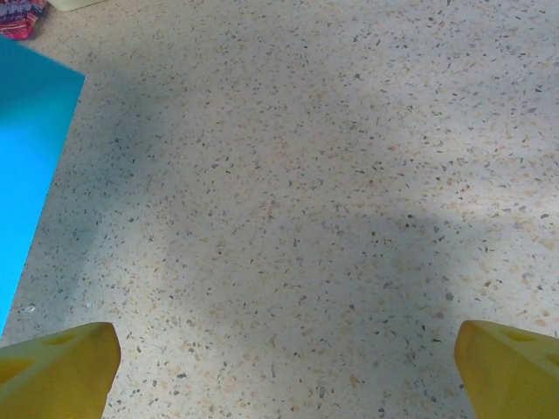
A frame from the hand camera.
- viewer distance to the surface at <191, 174> (centimetres): 24
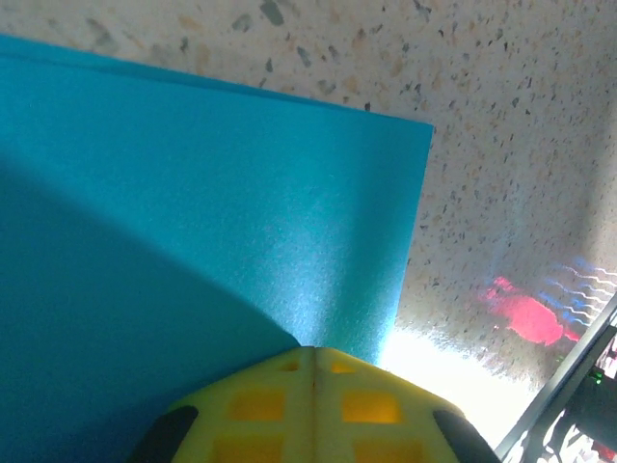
- viewer distance to the surface at <285, 307> (centimetres): 8
